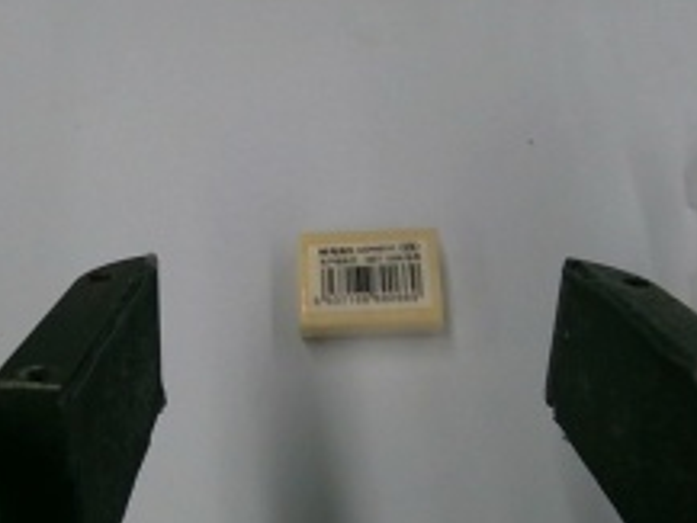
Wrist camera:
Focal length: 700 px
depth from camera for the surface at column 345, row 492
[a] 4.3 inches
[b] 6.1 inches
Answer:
b
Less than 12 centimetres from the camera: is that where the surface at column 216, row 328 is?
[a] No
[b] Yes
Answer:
a
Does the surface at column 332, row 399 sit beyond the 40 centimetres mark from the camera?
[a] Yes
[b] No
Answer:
b
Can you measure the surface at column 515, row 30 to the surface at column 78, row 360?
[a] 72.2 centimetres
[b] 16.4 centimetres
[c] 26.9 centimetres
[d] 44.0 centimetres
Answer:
b
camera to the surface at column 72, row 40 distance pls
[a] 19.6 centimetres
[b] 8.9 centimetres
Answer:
a
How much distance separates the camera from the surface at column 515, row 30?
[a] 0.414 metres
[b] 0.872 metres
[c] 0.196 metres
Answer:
c
